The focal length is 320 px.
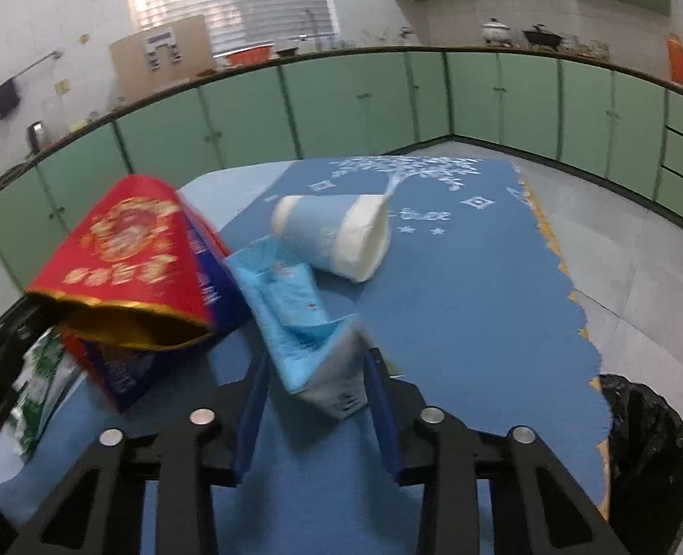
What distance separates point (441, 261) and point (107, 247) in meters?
0.213

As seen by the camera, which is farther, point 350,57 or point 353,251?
point 350,57

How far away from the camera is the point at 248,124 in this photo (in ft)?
4.669

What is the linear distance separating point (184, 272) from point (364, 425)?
0.354 ft

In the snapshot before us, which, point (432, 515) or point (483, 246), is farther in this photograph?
point (483, 246)

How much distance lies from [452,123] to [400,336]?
8.408ft

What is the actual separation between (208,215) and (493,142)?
2285mm

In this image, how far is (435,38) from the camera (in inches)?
89.53

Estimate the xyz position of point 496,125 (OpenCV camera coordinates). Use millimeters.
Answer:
(1149, -1094, 1890)

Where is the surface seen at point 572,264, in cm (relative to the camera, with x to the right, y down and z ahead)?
(86.5, -4.8, 93.2)

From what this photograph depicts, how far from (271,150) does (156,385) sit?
161.0cm

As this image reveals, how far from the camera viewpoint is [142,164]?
1.203 meters

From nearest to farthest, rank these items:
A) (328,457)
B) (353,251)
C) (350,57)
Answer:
(328,457)
(353,251)
(350,57)

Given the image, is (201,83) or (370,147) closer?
(201,83)

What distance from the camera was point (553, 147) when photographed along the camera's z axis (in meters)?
1.596

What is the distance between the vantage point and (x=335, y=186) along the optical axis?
1.217 ft

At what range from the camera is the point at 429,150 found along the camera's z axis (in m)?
2.123

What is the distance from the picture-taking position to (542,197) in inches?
53.04

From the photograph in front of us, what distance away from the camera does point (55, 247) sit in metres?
1.067

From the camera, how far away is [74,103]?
1.127m

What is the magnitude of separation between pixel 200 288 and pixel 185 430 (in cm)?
7.9

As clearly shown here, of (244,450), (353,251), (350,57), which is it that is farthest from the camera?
(350,57)

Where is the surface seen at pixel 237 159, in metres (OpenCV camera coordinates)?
(-0.530, -0.614, 1.481)
